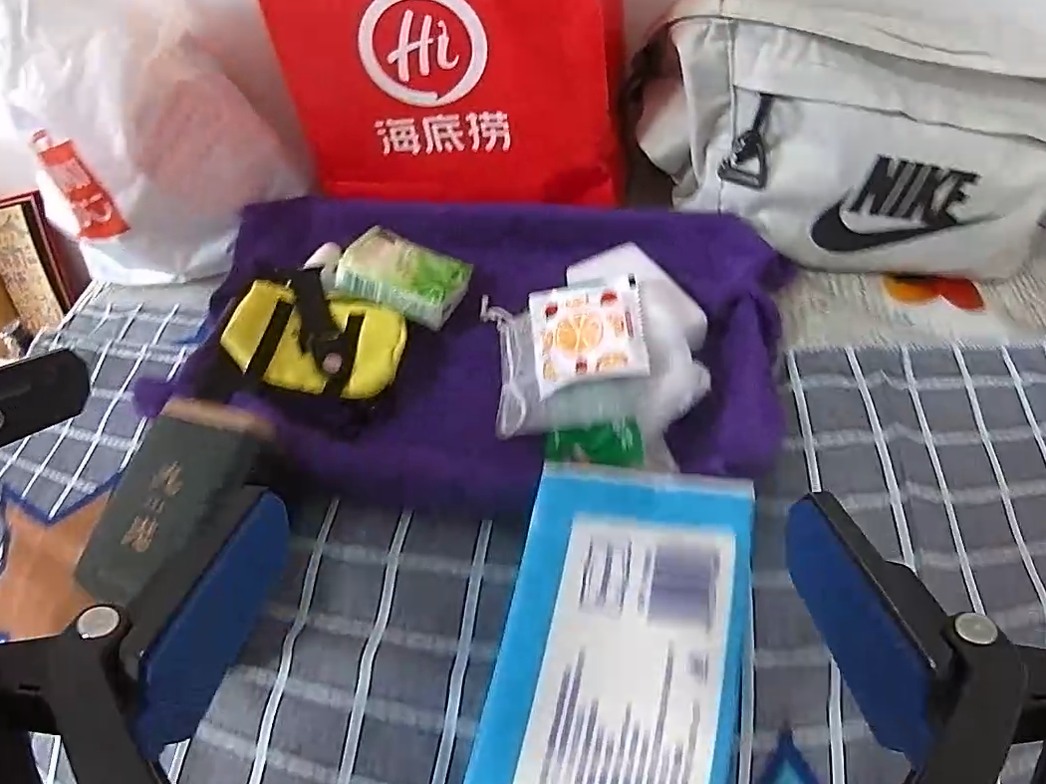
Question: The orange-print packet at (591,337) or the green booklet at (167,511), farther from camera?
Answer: orange-print packet

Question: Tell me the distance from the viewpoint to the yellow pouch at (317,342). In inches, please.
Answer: 13.5

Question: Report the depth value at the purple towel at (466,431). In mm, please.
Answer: 333

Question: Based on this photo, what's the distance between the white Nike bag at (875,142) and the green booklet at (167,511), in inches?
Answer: 17.4

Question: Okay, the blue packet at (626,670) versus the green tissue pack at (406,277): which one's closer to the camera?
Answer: blue packet

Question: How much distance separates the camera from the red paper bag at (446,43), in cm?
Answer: 35.1

